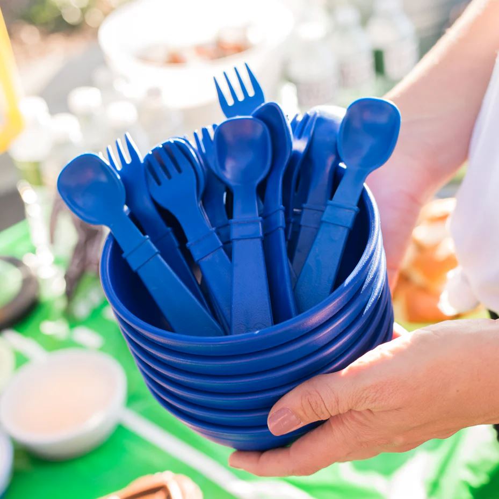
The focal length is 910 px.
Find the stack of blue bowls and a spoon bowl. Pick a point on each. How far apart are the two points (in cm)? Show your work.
Stack of blue bowls: at (253, 358), depth ≈ 43.3 cm
Spoon bowl: at (368, 133), depth ≈ 49.0 cm
Offset across the image ≈ 13.0 cm
Depth offset = 49.0 - 43.3 = 5.7 cm
Straight-line distance = √(offset across the image² + depth offset²) = √(13.0² + 5.7²) = 14.2 cm
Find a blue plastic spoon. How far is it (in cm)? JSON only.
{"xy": [277, 213], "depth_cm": 49.5}
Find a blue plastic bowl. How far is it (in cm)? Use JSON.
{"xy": [255, 340], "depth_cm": 42.8}
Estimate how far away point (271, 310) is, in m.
0.470
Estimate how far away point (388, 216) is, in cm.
58.7
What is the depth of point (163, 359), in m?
0.454
